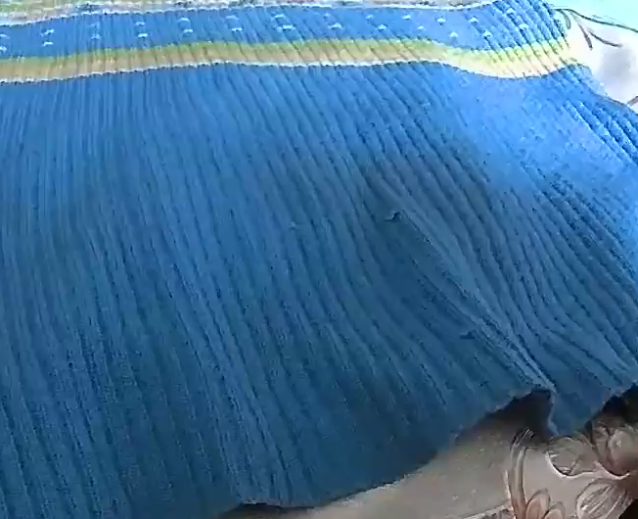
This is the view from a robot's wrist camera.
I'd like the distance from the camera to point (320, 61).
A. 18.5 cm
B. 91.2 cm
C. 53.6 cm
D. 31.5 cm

D

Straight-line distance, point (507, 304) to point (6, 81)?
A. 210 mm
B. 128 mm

A

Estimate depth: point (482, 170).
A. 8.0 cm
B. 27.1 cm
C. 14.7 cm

B

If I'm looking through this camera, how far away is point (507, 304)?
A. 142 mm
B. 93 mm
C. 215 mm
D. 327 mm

C

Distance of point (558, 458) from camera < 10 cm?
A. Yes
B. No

B

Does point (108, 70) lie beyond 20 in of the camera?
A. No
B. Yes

A

